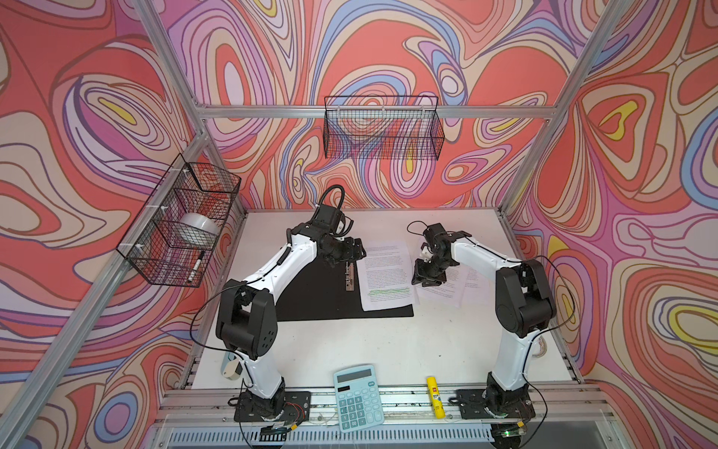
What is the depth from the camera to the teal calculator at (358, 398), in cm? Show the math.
Opposite edges: (336, 402), (380, 394)
Actual size ≈ 11.9 cm
Size in pixels = √((380 − 336)² + (402 − 394)²) = 45 px
Focal length ≈ 270 px
Distance from the camera = focal length × actual size ÷ size in pixels = 270 × 11.9 ÷ 45 = 71.4 cm
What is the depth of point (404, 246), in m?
1.103
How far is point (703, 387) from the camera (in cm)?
53.6
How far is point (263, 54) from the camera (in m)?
0.816
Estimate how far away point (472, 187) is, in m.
1.212
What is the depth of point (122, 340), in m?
0.640
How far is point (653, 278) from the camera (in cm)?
63.0
